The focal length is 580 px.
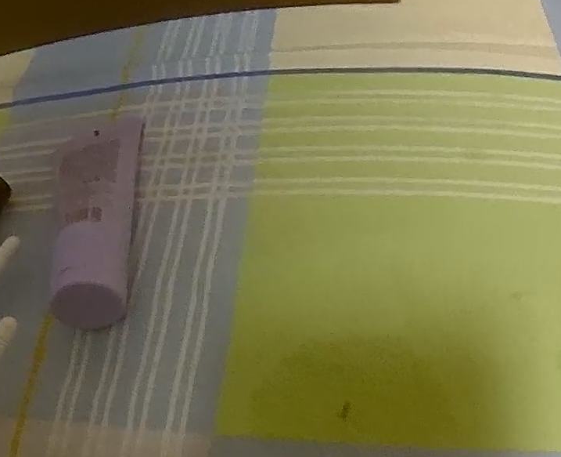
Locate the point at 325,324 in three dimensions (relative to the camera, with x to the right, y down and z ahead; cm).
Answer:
(1.6, 3.3, 20.4)

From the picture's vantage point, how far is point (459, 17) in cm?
28.9

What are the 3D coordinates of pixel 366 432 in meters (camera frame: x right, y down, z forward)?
(0.029, 0.064, 0.180)

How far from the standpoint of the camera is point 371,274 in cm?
21.3

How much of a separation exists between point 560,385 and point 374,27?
195 millimetres

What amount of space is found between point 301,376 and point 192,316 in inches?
1.87

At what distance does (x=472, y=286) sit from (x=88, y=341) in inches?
5.74

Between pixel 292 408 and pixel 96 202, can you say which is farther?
pixel 96 202

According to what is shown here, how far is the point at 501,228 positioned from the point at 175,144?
145 mm

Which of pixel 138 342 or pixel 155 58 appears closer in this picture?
pixel 138 342

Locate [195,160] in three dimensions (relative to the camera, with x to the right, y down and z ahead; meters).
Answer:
(-0.037, -0.031, 0.257)

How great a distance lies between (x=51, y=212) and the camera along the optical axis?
0.254 meters

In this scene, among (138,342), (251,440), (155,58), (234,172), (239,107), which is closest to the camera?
(251,440)

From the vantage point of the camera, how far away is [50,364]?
209 millimetres

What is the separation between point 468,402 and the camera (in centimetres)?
18.1

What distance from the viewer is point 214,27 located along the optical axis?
0.308 metres

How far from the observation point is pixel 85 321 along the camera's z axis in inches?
8.09

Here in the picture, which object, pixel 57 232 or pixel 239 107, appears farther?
pixel 239 107

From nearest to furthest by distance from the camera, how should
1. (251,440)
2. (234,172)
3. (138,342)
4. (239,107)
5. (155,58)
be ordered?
(251,440) < (138,342) < (234,172) < (239,107) < (155,58)

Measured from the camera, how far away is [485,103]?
0.254 meters

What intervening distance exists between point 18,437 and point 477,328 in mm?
174

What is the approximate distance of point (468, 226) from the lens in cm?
21.9

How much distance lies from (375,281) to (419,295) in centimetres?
1.7
